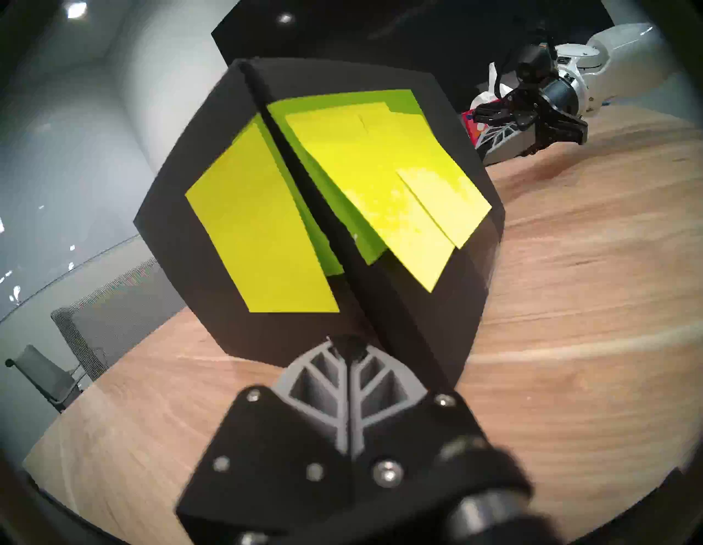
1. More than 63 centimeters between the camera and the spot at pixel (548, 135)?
No.
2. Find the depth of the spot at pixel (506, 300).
Around 15.2 centimeters.
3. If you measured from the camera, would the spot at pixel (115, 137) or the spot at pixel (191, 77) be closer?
The spot at pixel (191, 77).
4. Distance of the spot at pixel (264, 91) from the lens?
Around 9.0 centimeters.
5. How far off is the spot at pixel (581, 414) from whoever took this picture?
Around 7.8 centimeters.
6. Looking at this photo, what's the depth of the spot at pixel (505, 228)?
Around 23.7 centimeters.
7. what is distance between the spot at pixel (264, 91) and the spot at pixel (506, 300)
Around 16.2 centimeters.
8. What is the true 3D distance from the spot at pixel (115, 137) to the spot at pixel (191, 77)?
Around 105.7 centimeters.
